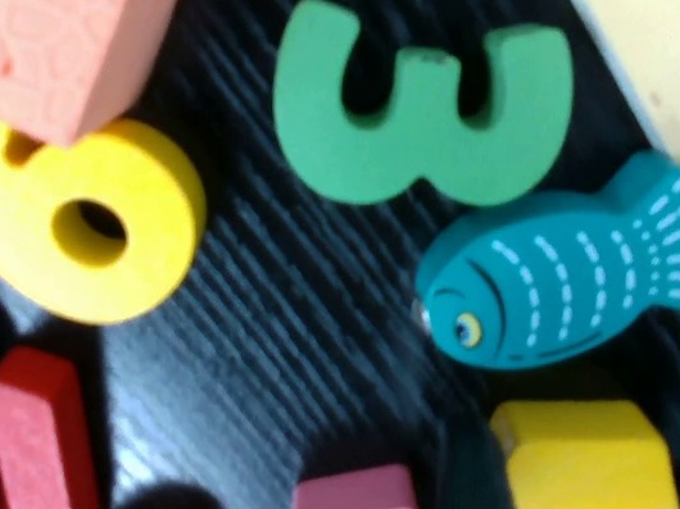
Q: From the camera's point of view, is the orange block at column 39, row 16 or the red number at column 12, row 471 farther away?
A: The red number lies farther out.
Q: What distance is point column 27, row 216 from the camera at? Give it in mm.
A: 95mm.
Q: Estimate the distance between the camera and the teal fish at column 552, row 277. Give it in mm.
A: Maybe 100mm.
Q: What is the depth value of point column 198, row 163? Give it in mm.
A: It's roughly 104mm from the lens.
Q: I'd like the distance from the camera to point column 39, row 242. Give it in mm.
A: Roughly 97mm.
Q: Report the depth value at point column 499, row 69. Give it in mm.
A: The depth is 92mm.
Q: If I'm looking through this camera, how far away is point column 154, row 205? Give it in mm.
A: Looks like 95mm.
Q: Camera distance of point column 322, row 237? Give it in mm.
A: Roughly 109mm from the viewpoint.
